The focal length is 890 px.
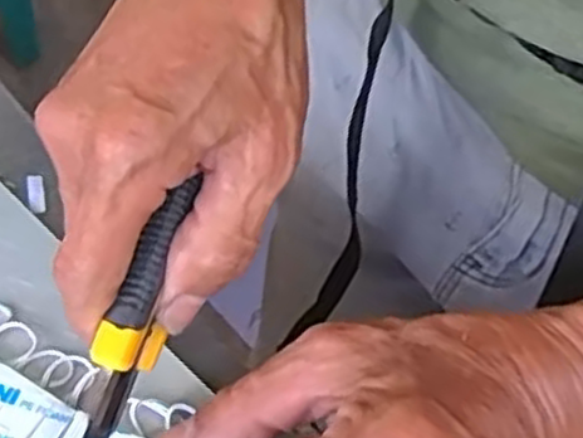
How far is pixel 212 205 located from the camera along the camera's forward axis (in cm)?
27.3

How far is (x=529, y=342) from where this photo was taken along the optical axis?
0.928 feet

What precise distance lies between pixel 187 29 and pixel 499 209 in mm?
265

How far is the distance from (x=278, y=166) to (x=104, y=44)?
0.212 ft

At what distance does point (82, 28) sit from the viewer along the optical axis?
6.248 ft

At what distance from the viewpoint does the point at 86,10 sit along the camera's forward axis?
191.3 centimetres

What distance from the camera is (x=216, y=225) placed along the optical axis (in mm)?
273

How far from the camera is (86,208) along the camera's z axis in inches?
10.05

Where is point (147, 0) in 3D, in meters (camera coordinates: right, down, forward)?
(-0.045, -0.068, 0.271)

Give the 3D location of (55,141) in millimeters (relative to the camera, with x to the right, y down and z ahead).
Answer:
(-72, -24, 262)

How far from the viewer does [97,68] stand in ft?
0.860

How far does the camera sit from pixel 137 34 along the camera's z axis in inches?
10.35

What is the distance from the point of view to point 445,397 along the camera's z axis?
0.254 meters

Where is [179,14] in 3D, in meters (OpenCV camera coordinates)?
(-0.034, -0.061, 0.263)
